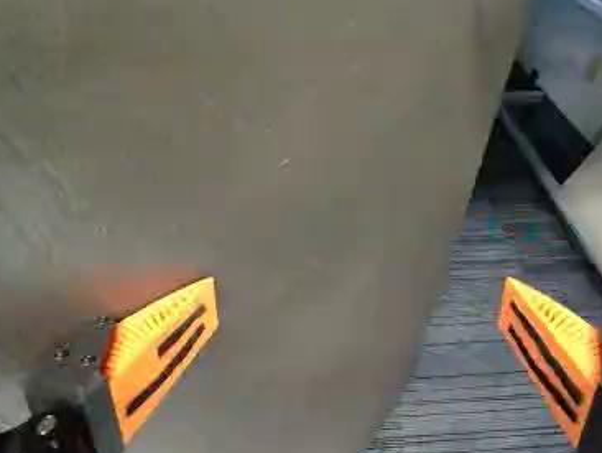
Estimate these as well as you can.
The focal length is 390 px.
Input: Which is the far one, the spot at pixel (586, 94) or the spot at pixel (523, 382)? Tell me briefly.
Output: The spot at pixel (586, 94), I'd say.
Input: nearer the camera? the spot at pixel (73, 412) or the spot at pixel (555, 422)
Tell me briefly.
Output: That's the spot at pixel (73, 412).
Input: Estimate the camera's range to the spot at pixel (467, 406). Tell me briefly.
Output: Roughly 94 centimeters from the viewpoint.
